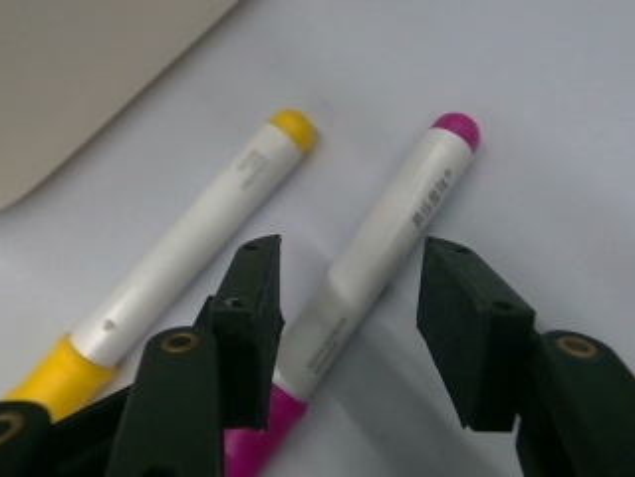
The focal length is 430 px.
**Would you say the spot at <608, 24> is behind the yellow marker at <207, 229>, depth-wise, from the camera's view?**
Yes

**What's the camera's distance to the magenta marker at <415, 187>? Reply in plain English.**
The z-distance from the camera to the magenta marker at <415, 187> is 12.3 cm.

**What is the distance between the camera and the spot at <58, 297>? Reply in plain English.**
The camera sees the spot at <58, 297> at a depth of 13.2 cm.

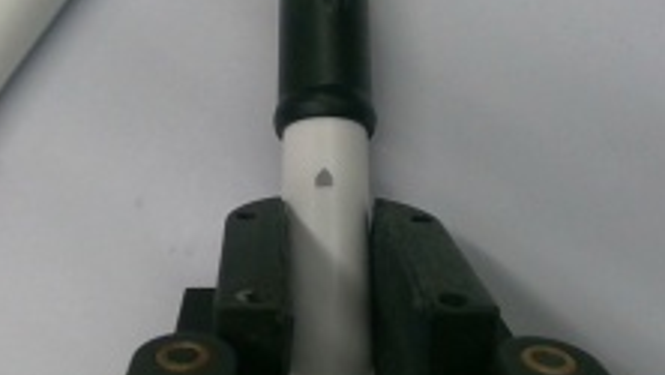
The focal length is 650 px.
**What's the camera's distance to the spot at <624, 49>? Reply in plain English.**
The z-distance from the camera to the spot at <624, 49> is 12.9 cm.

**What is the distance between the camera and the spot at <217, 100>? Reply in plain English.**
The camera sees the spot at <217, 100> at a depth of 12.7 cm.

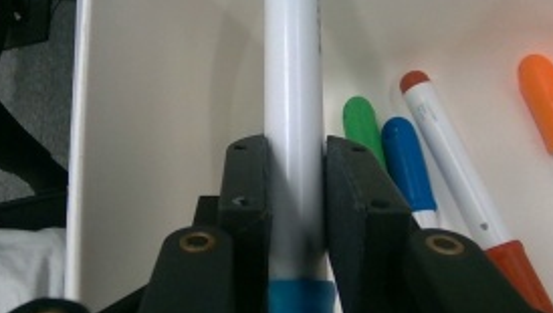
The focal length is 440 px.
**What's the camera's distance to the spot at <295, 253>? Reply in plain English.**
The z-distance from the camera to the spot at <295, 253> is 9.4 cm.

**What is the distance between the camera and the green-capped marker at <364, 126>? Reply in plain English.**
The camera sees the green-capped marker at <364, 126> at a depth of 21.0 cm.

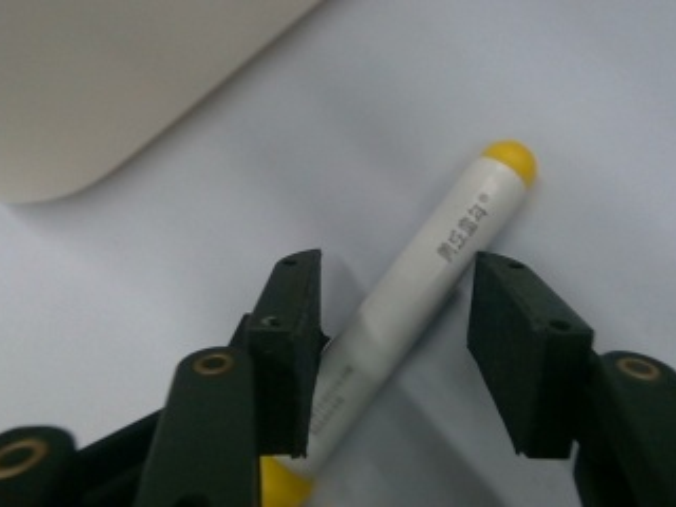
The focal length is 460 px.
**What's the camera's distance to the spot at <666, 91>? Reply in plain English.**
The z-distance from the camera to the spot at <666, 91> is 12.3 cm.

**What is the distance between the camera and the white marker at <432, 277>? Reply in plain English.**
The camera sees the white marker at <432, 277> at a depth of 10.0 cm.

